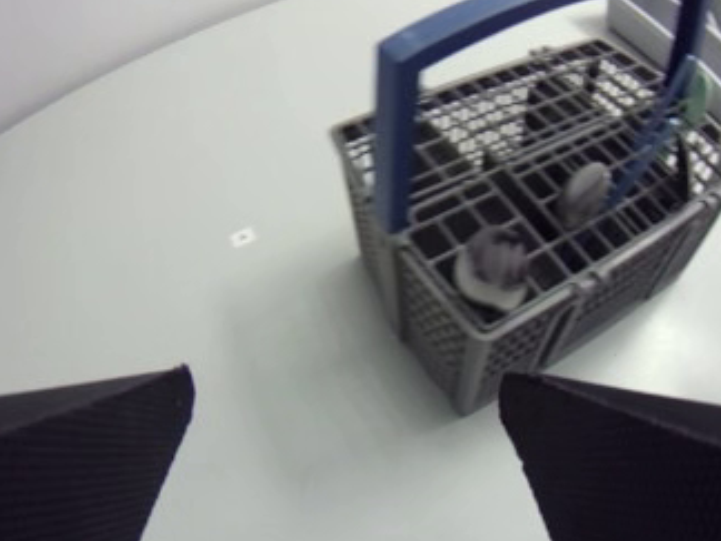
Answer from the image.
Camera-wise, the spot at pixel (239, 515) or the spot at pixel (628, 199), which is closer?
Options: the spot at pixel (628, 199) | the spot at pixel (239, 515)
the spot at pixel (628, 199)
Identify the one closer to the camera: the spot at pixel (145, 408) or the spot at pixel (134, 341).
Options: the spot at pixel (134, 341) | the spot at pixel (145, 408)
the spot at pixel (145, 408)
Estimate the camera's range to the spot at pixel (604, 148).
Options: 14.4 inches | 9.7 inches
9.7 inches
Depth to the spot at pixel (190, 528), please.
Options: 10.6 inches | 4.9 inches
10.6 inches
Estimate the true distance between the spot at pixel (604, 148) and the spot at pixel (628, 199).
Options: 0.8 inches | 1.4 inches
1.4 inches
